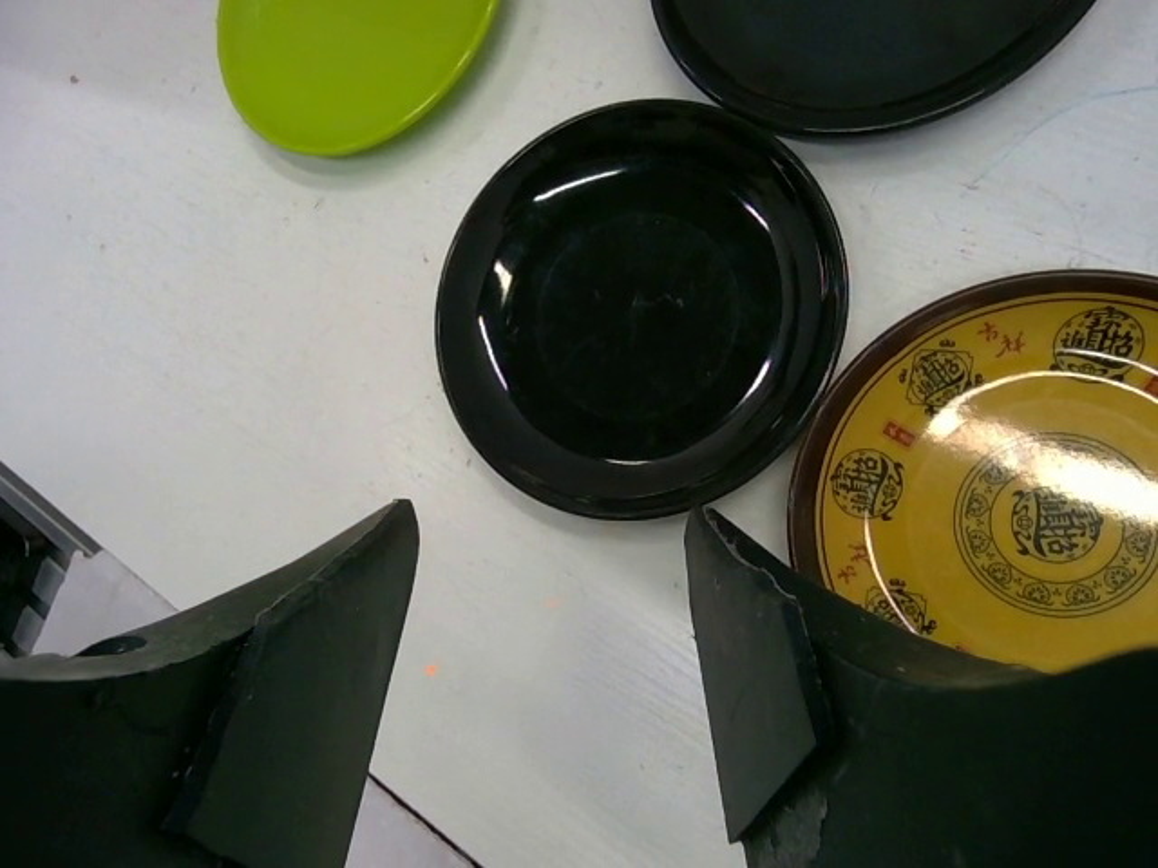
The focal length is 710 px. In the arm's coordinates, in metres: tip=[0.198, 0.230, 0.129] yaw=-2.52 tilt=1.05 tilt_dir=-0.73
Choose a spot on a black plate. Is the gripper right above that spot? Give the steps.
Black plate: pixel (645, 288)
Where the gripper would land: (666, 527)
Offset right in the image ≈ -0.010 m
Offset up in the image ≈ 0.088 m
Image right, in the arm's axes = (cos(yaw), sin(yaw)) = (cos(-2.52), sin(-2.52)) = (-0.813, -0.582)
Image up, in the arm's axes = (-sin(yaw), cos(yaw)) = (0.582, -0.813)
Move = offset right × image right + offset up × image up = -0.010 × (-0.813, -0.582) + 0.088 × (0.582, -0.813) = (0.059, -0.066) m
Target = tip + move = (0.198, 0.230) + (0.059, -0.066) = (0.257, 0.164) m
Length of the move = √(0.059² + (-0.066)²) = 0.089 m
Lined up (within 0.02 m)? 0.089 ≥ 0.02, so no
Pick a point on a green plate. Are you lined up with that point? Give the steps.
Green plate: pixel (328, 76)
Where the gripper would land: (666, 527)
Offset right in the image ≈ -0.156 m
Offset up in the image ≈ 0.204 m
Image right, in the arm's axes = (cos(yaw), sin(yaw)) = (cos(-2.52), sin(-2.52)) = (-0.813, -0.582)
Image up, in the arm's axes = (-sin(yaw), cos(yaw)) = (0.582, -0.813)
Move = offset right × image right + offset up × image up = -0.156 × (-0.813, -0.582) + 0.204 × (0.582, -0.813) = (0.246, -0.075) m
Target = tip + move = (0.198, 0.230) + (0.246, -0.075) = (0.444, 0.155) m
Length of the move = √(0.246² + (-0.075)²) = 0.257 m
Lined up (within 0.02 m)? 0.257 ≥ 0.02, so no
